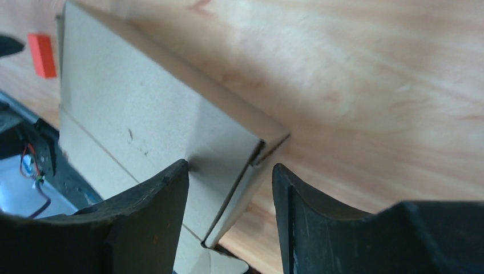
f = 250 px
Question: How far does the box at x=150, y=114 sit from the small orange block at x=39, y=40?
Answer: 0.247 m.

